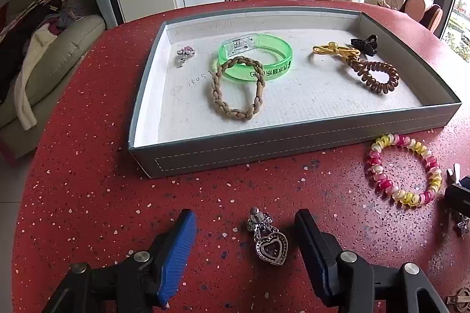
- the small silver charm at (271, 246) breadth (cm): 1.5
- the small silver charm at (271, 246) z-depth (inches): 4.5
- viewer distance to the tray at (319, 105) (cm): 17.4
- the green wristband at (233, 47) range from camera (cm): 21.4
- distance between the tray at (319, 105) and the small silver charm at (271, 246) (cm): 11.9
